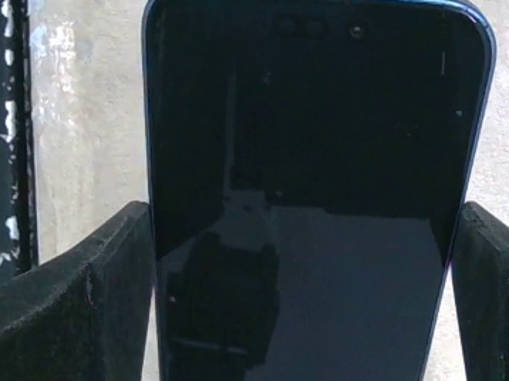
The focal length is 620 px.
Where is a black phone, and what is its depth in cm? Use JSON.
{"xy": [320, 77], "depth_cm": 12.2}
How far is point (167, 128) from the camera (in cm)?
12.9
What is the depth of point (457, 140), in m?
0.13
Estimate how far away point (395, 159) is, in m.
0.13
